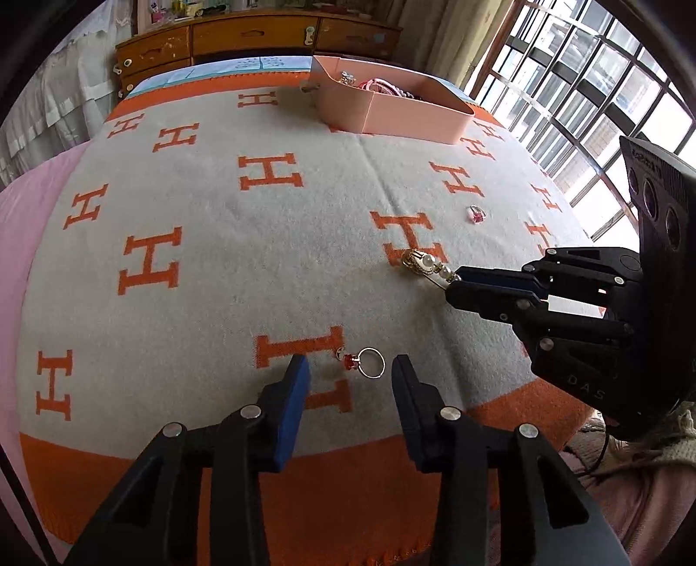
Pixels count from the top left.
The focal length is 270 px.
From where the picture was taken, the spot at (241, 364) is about 122 mm away.
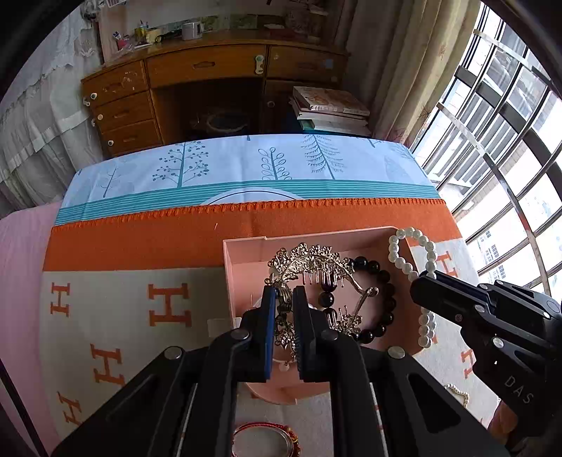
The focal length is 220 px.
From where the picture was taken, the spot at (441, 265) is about 238 mm away.
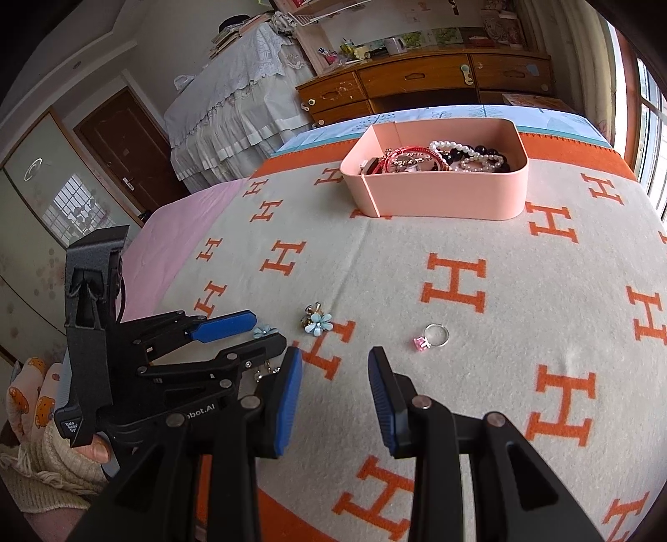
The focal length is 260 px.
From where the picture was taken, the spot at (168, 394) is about 107 mm away.
